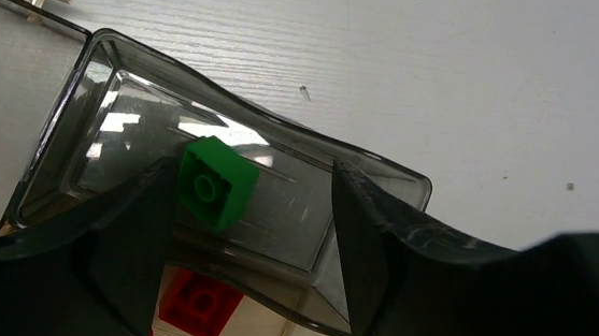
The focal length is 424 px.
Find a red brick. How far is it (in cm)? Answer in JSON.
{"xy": [201, 305], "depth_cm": 21.5}
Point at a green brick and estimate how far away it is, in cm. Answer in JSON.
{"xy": [215, 182], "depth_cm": 19.0}
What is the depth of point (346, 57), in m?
0.250
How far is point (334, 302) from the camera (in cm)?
21.6
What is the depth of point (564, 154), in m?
0.289
